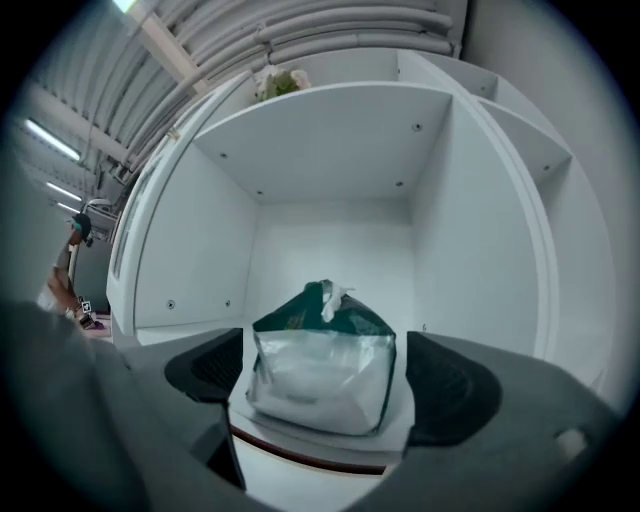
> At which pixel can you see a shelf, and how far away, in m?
[329, 240], 0.344 m
